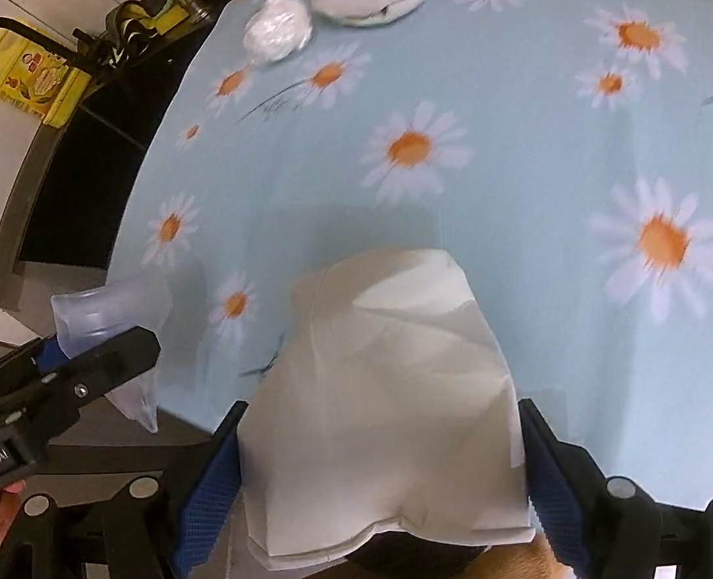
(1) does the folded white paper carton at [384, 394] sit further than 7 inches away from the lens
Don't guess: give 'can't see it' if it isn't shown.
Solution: no
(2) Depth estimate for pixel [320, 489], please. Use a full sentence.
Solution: Judging by eye, pixel [320, 489] is 3.6 inches from the camera.
